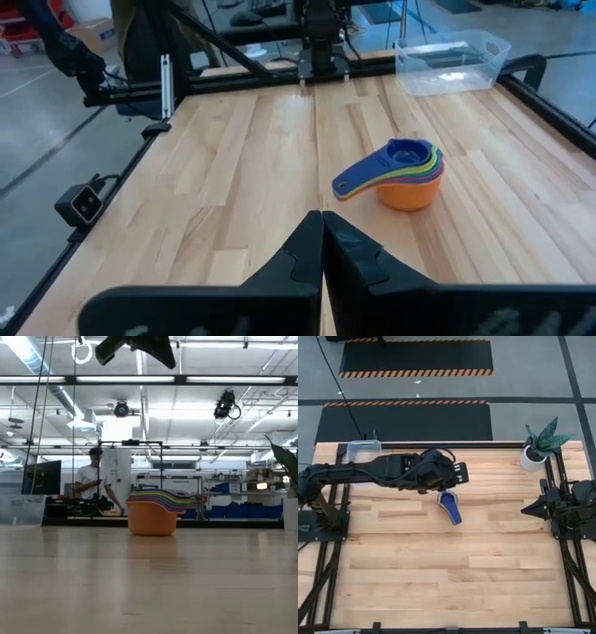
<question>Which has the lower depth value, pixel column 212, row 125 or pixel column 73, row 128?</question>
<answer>pixel column 212, row 125</answer>
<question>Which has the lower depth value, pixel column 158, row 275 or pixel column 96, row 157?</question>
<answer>pixel column 158, row 275</answer>
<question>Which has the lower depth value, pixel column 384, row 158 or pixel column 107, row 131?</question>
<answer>pixel column 384, row 158</answer>
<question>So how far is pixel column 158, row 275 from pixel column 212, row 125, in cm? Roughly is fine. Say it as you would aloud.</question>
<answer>thirty-six centimetres</answer>
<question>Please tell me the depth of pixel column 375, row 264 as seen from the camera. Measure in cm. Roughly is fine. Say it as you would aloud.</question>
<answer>seven centimetres</answer>
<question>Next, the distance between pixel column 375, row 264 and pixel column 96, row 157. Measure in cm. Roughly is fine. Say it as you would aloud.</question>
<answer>two hundred sixty-nine centimetres</answer>
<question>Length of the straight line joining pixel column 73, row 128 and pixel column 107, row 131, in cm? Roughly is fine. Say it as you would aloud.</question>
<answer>forty-two centimetres</answer>
